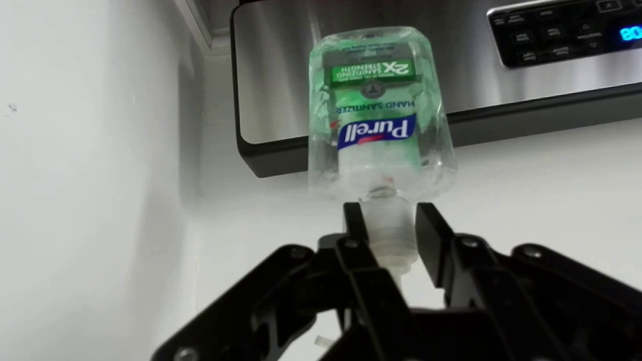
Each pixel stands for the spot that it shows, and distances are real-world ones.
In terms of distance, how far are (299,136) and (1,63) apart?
0.661 ft

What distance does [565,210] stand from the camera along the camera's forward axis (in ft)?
1.270

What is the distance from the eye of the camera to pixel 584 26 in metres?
0.341

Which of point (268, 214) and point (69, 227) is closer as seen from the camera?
point (69, 227)

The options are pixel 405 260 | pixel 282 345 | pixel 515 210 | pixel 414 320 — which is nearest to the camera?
pixel 414 320

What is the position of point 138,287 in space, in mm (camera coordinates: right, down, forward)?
(-146, 83, 290)

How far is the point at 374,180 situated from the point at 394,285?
7.9cm

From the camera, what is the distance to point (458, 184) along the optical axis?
0.411 metres

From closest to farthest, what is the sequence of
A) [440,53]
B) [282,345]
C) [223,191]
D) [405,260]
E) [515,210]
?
[282,345]
[405,260]
[440,53]
[515,210]
[223,191]

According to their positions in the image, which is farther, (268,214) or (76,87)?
(268,214)

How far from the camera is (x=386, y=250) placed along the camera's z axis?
15.7 centimetres

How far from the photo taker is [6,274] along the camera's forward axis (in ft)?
0.606

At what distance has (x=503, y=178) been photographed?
1.345 ft

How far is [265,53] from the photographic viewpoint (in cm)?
35.8

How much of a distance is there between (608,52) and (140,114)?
42.6 cm

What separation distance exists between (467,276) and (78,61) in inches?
11.50

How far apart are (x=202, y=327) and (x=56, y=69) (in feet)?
0.790

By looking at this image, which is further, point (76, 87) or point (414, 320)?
point (76, 87)

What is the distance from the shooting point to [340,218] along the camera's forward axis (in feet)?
1.350

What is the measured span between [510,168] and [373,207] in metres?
0.312

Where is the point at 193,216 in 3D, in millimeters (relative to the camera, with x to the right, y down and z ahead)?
(-146, 39, 415)

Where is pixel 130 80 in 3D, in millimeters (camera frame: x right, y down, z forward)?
(-173, -91, 330)

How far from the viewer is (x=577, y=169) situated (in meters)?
0.408
